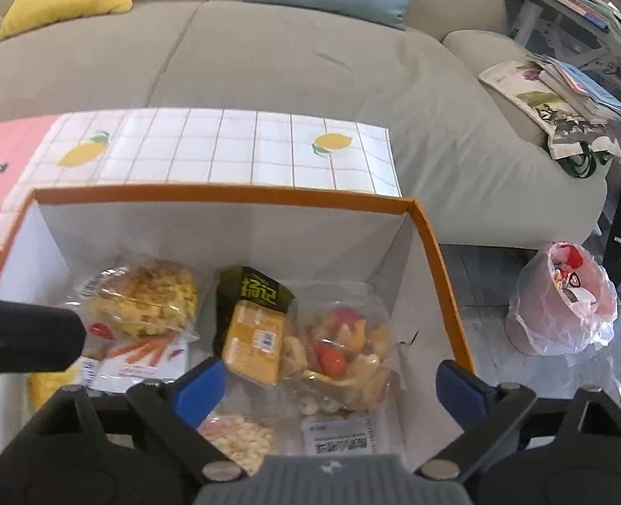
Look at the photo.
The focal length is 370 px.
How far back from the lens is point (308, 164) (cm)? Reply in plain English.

The distance from the camera to point (308, 164) is 46 cm.

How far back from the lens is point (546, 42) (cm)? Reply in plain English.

The distance from the camera to point (546, 42) is 103 cm.

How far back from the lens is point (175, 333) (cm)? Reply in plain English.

The distance from the camera to point (175, 333) is 24 cm.

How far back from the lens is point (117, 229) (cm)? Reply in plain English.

The distance from the camera to point (117, 229) is 26 cm.

